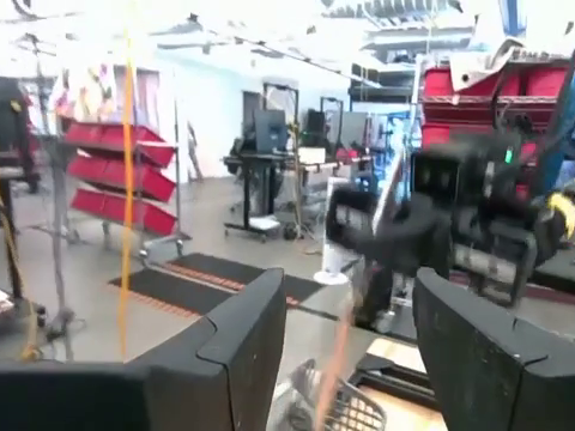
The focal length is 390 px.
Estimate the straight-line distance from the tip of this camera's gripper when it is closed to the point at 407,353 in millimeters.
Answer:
765

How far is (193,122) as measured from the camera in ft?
17.965

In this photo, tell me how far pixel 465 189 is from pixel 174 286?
118.84 inches

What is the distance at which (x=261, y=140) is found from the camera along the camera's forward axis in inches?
159.11

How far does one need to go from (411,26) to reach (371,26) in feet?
1.794

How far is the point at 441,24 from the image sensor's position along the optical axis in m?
4.376

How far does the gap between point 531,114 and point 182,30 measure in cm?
471.2

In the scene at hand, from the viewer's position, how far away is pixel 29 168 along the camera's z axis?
2.249 m

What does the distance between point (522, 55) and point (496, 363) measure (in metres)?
2.340

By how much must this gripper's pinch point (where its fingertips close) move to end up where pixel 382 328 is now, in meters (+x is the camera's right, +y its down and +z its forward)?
(0.566, 0.672, 2.216)

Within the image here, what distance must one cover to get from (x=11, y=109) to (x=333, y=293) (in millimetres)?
2324

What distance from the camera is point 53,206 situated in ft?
12.996

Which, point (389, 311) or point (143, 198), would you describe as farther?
point (143, 198)

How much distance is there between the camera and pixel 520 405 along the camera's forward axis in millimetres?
59

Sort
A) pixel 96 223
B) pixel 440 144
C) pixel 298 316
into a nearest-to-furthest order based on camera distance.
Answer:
1. pixel 440 144
2. pixel 298 316
3. pixel 96 223

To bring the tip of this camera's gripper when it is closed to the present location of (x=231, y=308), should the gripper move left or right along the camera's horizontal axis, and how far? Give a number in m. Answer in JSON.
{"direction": "left", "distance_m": 0.030}

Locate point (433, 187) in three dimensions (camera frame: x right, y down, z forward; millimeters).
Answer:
(125, -24, 324)

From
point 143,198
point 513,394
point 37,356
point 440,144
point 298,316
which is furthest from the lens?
point 143,198

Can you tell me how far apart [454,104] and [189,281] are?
2.323 m

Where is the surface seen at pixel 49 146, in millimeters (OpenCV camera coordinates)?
(-2237, -651, 3837)

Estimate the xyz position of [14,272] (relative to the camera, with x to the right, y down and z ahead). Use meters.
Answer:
(-1.699, 0.358, 2.547)

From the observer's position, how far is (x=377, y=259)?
0.287m

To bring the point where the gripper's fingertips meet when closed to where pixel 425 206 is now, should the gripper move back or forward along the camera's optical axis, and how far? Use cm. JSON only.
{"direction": "forward", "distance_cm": 20.9}

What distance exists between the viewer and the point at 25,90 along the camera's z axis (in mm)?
2191

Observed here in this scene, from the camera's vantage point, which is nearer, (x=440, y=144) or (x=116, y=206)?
(x=440, y=144)

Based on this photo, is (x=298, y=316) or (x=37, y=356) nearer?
(x=37, y=356)

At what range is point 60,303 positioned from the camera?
2752mm
